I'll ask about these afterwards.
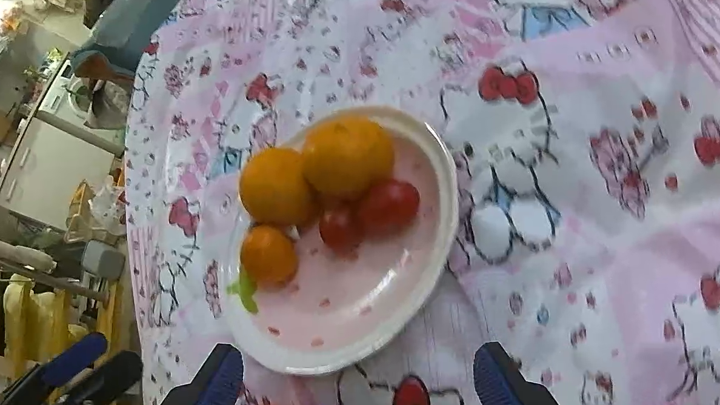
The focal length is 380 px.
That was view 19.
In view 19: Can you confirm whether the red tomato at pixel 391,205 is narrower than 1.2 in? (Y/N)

N

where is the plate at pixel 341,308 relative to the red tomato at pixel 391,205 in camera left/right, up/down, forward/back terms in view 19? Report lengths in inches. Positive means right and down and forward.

(-1.2, 2.6, 0.8)

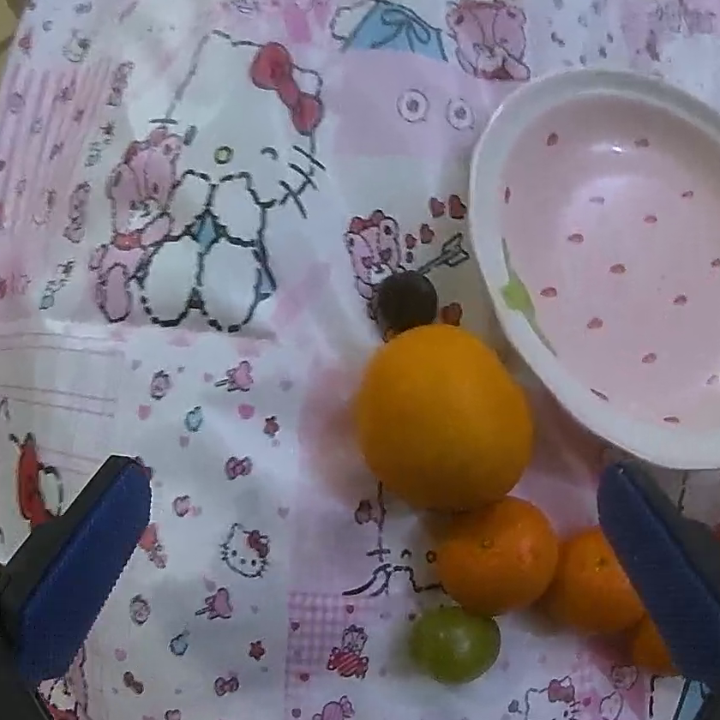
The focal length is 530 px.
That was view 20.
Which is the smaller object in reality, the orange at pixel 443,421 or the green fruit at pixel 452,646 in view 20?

green fruit

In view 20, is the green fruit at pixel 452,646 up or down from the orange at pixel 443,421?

down

